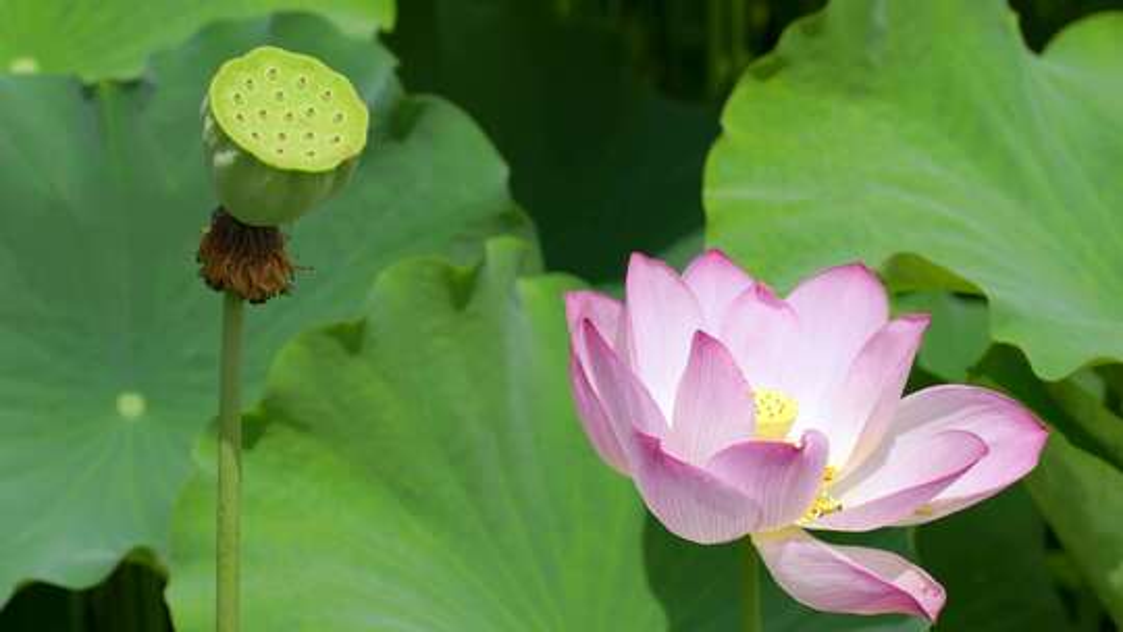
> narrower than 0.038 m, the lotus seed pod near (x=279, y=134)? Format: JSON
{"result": false}
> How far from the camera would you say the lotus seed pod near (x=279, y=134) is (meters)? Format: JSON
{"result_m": 1.45}
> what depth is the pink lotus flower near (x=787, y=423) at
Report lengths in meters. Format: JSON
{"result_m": 1.66}
